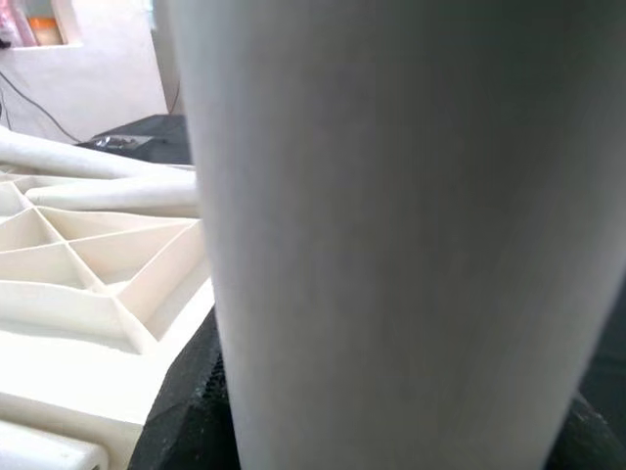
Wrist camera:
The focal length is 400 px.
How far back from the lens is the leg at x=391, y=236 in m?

From the lens, the leg at x=391, y=236 is about 0.05m away.

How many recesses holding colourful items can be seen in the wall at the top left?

There is one recess in the wall.

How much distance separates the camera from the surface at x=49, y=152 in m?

The surface at x=49, y=152 sits 0.41m from the camera.

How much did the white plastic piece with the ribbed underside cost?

The photo can't tell us what it cost.

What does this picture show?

A blurry, smooth grey object fills much of the view up close, with a white ribbed plastic piece and white rods to its left, black material around them, and a pale wall with a recess behind.

